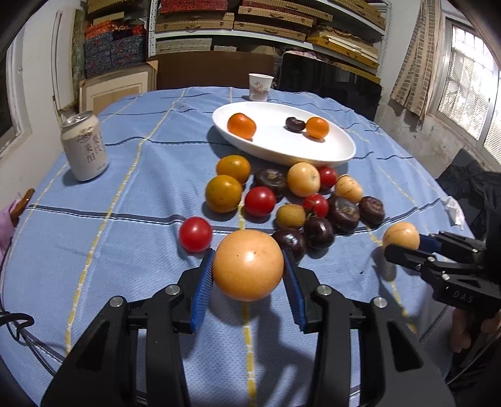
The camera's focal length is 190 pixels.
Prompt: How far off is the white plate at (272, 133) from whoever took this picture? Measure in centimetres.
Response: Looks like 33.3 cm.

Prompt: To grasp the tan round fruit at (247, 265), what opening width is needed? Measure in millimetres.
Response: 38 mm or so.

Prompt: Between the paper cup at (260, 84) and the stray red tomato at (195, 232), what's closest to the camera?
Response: The stray red tomato is in front.

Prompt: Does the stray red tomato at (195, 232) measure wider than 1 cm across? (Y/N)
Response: Y

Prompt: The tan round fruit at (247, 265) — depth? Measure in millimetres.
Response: Somewhere near 94 mm.

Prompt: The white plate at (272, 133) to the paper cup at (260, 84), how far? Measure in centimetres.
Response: Approximately 24.9 cm.

